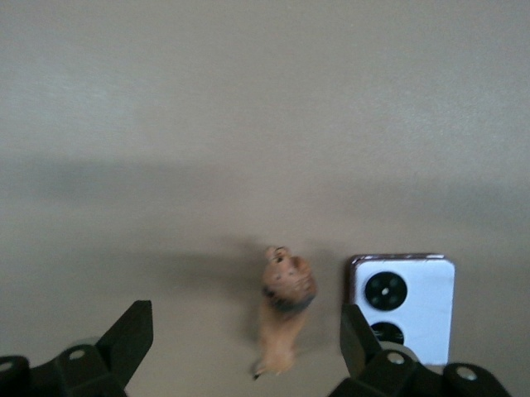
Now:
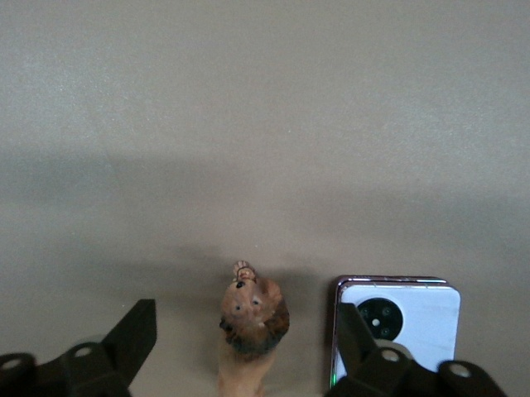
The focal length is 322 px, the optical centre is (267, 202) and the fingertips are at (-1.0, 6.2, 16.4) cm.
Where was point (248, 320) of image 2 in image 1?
[287, 286]
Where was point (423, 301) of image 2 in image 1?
[424, 273]
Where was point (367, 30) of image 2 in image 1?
[368, 52]
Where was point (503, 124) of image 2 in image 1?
[486, 123]
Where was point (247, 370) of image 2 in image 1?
[284, 329]
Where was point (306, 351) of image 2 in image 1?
[329, 318]
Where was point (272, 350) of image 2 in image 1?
[304, 311]
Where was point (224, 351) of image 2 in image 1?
[265, 315]
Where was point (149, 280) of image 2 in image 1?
[194, 266]
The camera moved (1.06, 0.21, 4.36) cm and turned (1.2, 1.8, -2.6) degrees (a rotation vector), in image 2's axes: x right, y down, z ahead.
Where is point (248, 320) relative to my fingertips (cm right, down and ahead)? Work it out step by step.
Same point in image 1: (287, 286)
Lens distortion: small
Without the rotation = (287, 286) rotated by (-1.2, -1.8, 2.6) degrees = (273, 294)
Disparity in y = 294 - 320 = -26 px
Pixels from centre = 294 - 202 = 92 px
Depth = (focal length · move down - pixels from centre · move ahead) / disparity = (322 · 0.21 - 92 · 4.36) / (-26) = (67.62 - 401.12) / (-26) = -333.5 / (-26) = 12.8 cm
Right of the camera = (x - centre x) · depth / focal length = (248 - 267) · 12.8 / 322 = -0.8 cm
Down from the camera = (y - centre y) · depth / focal length = (320 - 202) · 12.8 / 322 = 4.7 cm
Offset = (right, down, depth) - fingertips = (-0.8, 4.7, 12.8) - (-1.0, 6.2, 16.4) = (0.2, -1.5, -3.6) cm
Is that point where the fingertips would close? maybe
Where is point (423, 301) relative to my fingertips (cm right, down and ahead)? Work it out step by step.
Same point in image 1: (424, 273)
Lens distortion: small
Without the rotation = (424, 273) rotated by (-1.2, -1.8, 2.6) degrees = (409, 286)
Disparity in y = 286 - 301 = -15 px
Pixels from centre = 286 - 202 = 84 px
Depth = (focal length · move down - pixels from centre · move ahead) / disparity = (322 · 0.21 - 84 · 4.36) / (-15) = (67.62 - 366.24) / (-15) = -298.62 / (-15) = 19.9 cm
Right of the camera = (x - centre x) · depth / focal length = (423 - 267) · 19.9 / 322 = 9.6 cm
Down from the camera = (y - centre y) · depth / focal length = (301 - 202) · 19.9 / 322 = 6.1 cm
Offset = (right, down, depth) - fingertips = (9.6, 6.1, 19.9) - (-1.0, 6.2, 16.4) = (10.6, -0.1, 3.5) cm
Is that point where the fingertips would close? no
